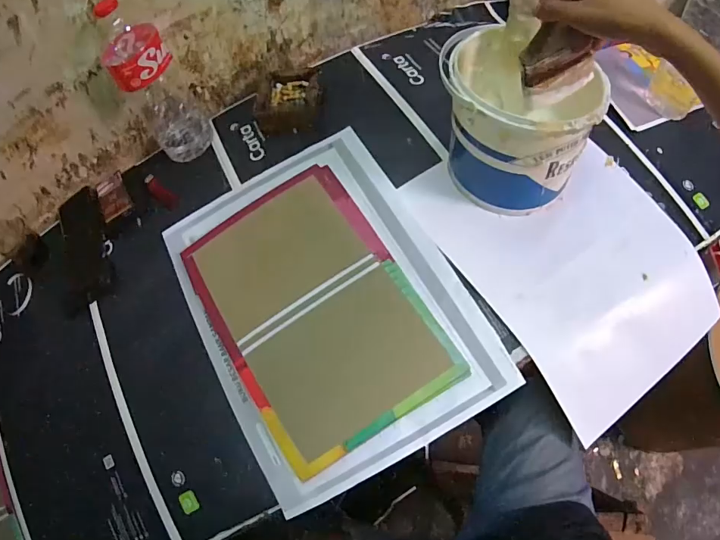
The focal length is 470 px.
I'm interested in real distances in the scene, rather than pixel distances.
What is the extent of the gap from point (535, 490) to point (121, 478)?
0.562 meters

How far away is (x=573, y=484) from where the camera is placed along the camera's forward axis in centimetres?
50.3

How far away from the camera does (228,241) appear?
0.648m

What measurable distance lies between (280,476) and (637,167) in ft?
2.214

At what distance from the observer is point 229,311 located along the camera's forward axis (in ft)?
2.065

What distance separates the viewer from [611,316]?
0.540 m

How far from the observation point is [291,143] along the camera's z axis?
0.703 metres

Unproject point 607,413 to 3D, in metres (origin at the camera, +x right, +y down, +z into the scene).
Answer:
(0.325, 0.183, 0.526)

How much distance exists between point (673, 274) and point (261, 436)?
594mm

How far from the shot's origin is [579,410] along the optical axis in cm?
52.8

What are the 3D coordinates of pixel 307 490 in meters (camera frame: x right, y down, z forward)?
(-0.065, 0.253, 0.492)

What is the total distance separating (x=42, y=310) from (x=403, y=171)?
2.118 ft

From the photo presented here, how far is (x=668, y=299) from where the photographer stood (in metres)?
0.540

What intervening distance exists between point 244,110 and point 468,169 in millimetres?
416

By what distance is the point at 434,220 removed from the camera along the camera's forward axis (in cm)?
61.2

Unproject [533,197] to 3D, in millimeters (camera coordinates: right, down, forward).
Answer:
(220, -97, 562)

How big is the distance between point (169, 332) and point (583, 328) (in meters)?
0.555

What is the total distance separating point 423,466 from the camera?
124.2 cm
